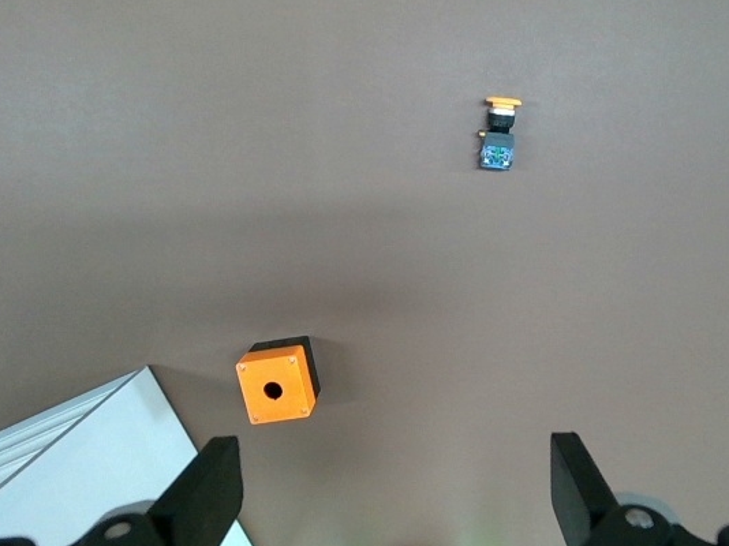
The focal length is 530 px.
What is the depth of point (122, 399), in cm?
59.2
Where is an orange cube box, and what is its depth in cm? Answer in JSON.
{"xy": [277, 373], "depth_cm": 59.7}
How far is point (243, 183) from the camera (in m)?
0.61
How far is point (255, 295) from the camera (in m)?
0.64
